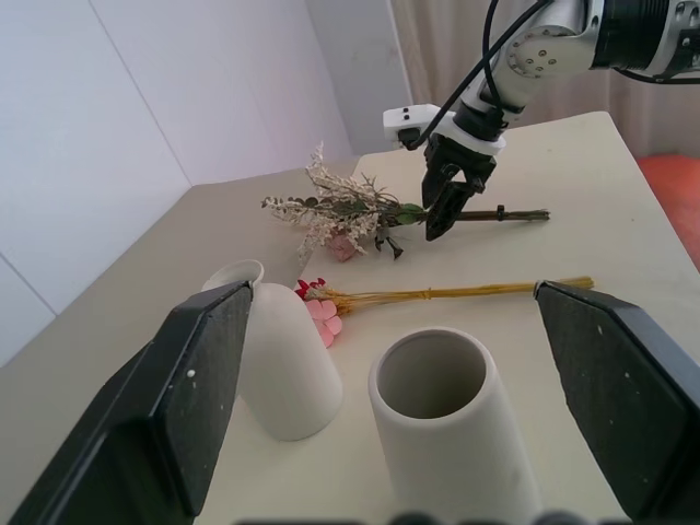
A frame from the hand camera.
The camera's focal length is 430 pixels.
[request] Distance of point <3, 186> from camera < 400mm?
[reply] No
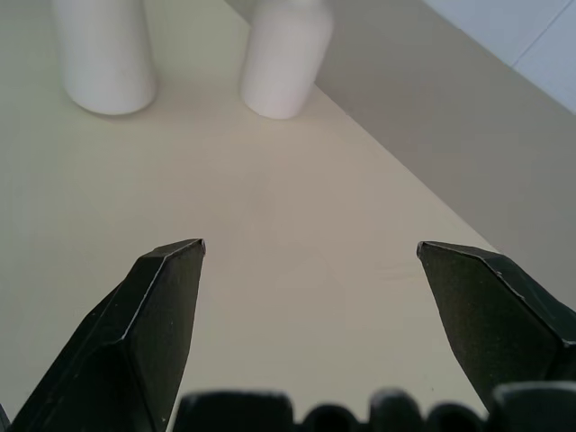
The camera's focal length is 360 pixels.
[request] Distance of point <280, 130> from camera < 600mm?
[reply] Yes
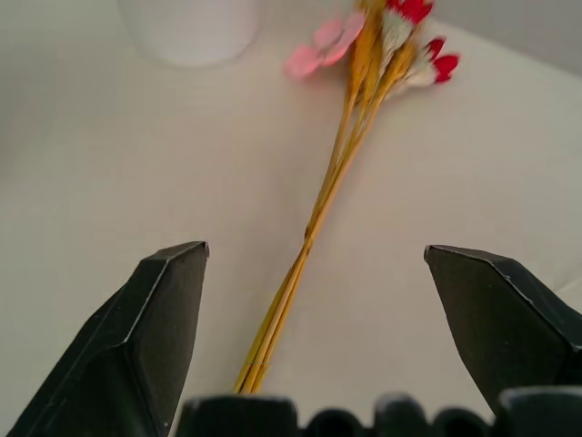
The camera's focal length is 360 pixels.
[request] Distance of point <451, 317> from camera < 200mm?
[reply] Yes
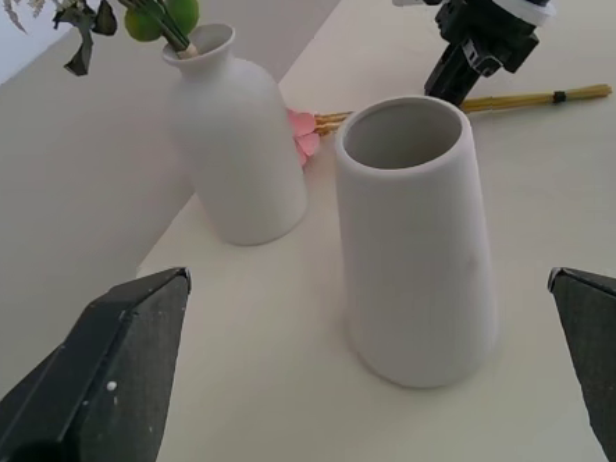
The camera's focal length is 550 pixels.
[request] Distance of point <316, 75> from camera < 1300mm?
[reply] Yes
